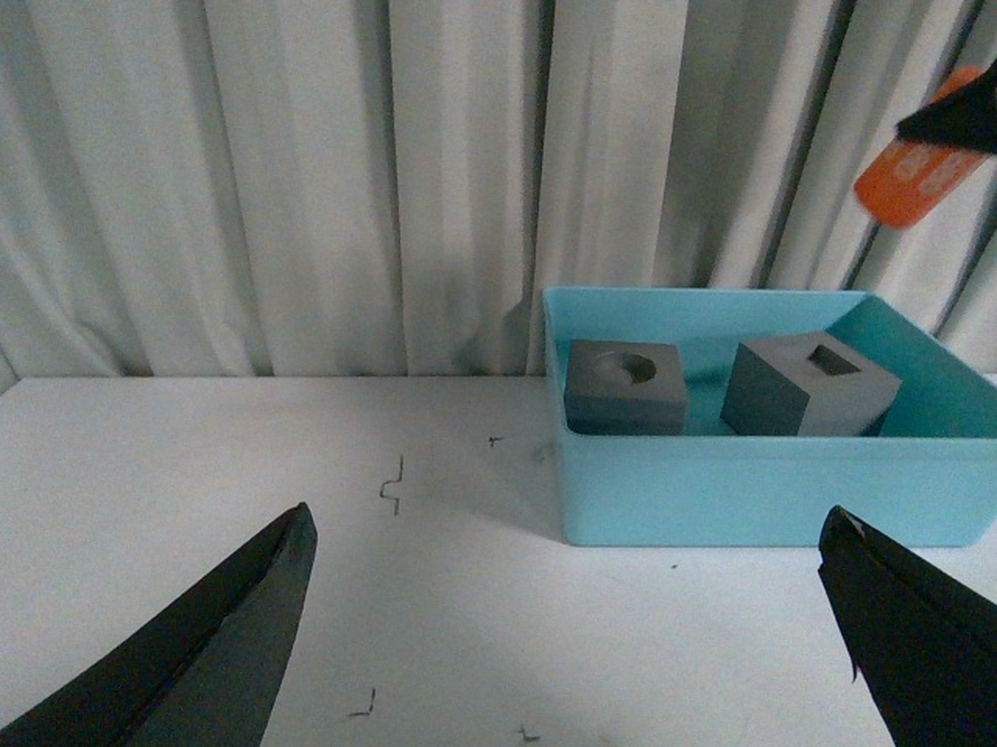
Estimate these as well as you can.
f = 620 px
**teleop check: sideways distance from claw to the box @ column 748, row 495?**
right: 156 mm

**The box @ column 748, row 495 — how far ahead of the fingertips along the approach axis?**
roughly 237 mm

